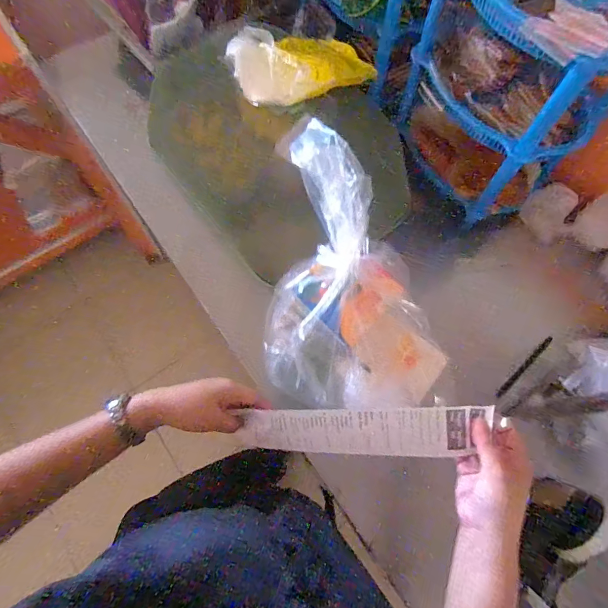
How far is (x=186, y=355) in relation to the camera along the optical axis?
2.190 feet

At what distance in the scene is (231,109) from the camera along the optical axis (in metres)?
0.733

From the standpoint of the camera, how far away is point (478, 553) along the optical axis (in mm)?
346

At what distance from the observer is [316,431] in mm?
404

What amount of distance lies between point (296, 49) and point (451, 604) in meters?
0.735

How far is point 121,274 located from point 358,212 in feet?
1.185

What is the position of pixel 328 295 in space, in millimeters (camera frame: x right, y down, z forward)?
(28, -10, 429)

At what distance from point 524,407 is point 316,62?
618 mm

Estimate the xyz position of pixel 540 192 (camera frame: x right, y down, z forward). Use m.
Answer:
(0.412, -0.195, 0.658)

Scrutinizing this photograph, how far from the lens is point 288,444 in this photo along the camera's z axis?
1.346 feet

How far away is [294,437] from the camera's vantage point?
16.08 inches

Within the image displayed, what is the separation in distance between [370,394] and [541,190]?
0.504 meters

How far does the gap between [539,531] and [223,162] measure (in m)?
0.794

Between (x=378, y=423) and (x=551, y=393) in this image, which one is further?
(x=551, y=393)

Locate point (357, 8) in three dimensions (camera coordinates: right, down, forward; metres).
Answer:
(0.087, -0.484, 0.617)

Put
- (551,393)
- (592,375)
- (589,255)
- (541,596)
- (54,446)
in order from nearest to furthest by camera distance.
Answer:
(54,446)
(541,596)
(592,375)
(551,393)
(589,255)

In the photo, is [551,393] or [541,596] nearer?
[541,596]

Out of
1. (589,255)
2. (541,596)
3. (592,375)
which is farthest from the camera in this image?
(589,255)

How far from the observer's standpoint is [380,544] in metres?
0.587

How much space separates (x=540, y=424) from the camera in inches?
22.56

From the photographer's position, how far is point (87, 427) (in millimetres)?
368

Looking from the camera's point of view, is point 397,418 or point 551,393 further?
point 551,393

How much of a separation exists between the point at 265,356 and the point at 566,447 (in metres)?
0.450
